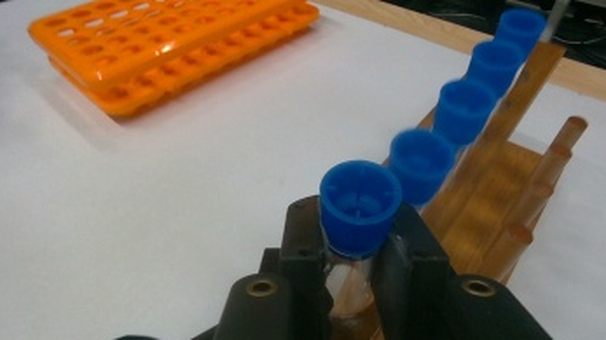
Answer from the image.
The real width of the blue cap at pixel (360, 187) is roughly 0.015 meters.
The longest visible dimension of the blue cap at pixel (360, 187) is 0.021 meters.
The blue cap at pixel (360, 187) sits 0.081 meters from the camera.
